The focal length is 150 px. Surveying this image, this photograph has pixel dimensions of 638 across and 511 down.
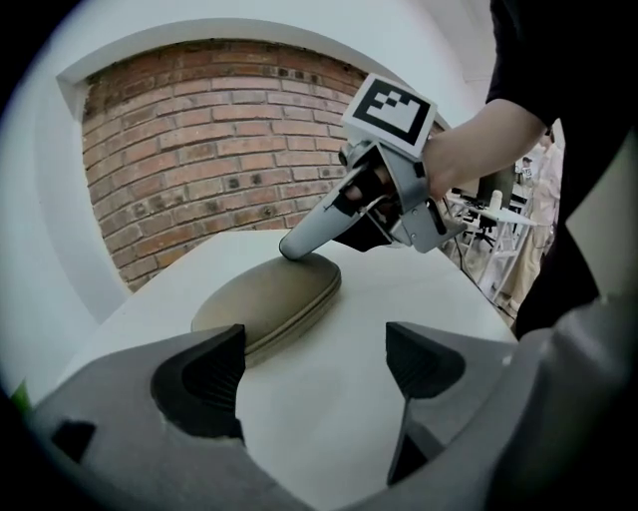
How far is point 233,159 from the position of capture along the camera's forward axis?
400mm

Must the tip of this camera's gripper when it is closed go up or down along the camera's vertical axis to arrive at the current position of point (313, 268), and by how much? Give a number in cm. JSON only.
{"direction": "up", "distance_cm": 3.7}

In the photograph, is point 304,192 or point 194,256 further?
point 304,192

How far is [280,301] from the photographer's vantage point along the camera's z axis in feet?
0.383

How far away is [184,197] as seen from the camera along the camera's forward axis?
359 millimetres

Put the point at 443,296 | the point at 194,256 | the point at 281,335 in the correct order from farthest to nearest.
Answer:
1. the point at 194,256
2. the point at 443,296
3. the point at 281,335

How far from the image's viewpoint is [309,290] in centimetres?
13.4

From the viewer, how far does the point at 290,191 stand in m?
0.547

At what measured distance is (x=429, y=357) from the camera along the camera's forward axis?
0.152 ft

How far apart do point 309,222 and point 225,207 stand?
1.470 ft

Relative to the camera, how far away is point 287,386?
0.093 metres

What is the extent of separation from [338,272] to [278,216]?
457 millimetres

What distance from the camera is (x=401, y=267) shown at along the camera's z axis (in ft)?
0.729

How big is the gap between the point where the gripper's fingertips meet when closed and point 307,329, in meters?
0.041

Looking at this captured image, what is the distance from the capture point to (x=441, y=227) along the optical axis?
13.3cm

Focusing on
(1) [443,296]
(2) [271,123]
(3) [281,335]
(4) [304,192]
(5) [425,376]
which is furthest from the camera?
(4) [304,192]

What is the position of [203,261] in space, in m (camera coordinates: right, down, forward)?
(-0.250, 0.019, 0.280)

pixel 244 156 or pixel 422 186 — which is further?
pixel 244 156

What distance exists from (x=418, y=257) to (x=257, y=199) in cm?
50.8

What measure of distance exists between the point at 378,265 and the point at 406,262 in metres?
0.052

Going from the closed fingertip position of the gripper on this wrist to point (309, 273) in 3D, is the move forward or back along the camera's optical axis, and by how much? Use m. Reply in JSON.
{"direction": "forward", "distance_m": 0.036}

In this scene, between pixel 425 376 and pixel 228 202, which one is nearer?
pixel 425 376

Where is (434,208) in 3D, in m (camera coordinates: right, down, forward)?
(0.121, -0.047, 0.132)

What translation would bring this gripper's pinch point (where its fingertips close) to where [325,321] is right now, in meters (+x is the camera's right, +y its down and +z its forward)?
(-0.001, 0.019, 0.039)

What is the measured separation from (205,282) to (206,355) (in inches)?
8.89

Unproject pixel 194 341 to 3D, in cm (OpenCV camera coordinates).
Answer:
(-5.2, 3.8, 4.7)

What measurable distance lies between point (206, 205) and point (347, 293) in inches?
19.59
